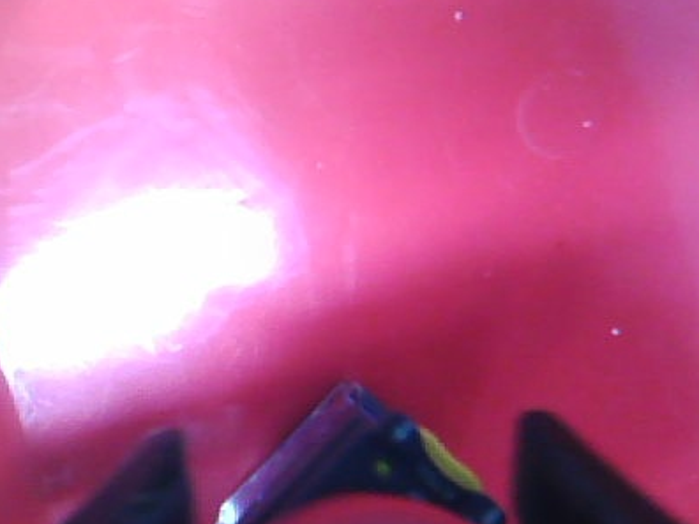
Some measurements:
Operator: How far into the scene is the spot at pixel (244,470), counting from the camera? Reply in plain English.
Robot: The spot at pixel (244,470) appears at a camera distance of 16.4 centimeters.
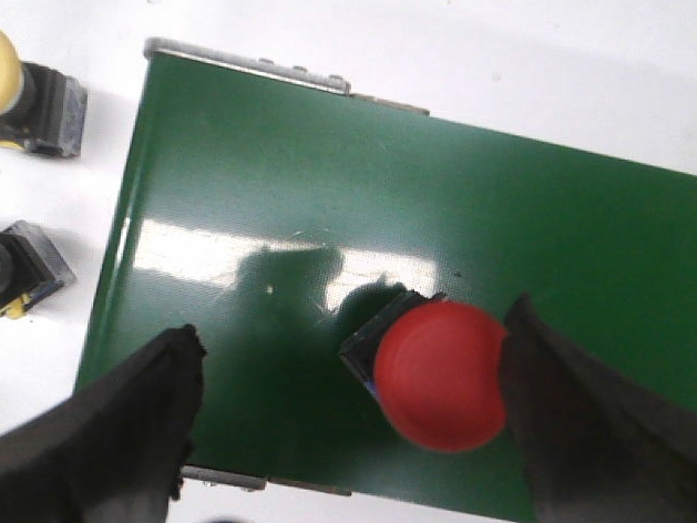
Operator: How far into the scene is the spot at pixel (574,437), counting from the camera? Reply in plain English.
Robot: The spot at pixel (574,437) appears at a camera distance of 9.1 centimeters.
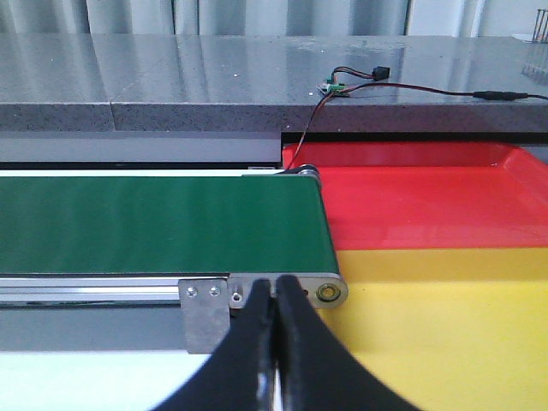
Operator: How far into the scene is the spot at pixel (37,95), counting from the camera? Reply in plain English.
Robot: The spot at pixel (37,95) appears at a camera distance of 57.0 centimeters.
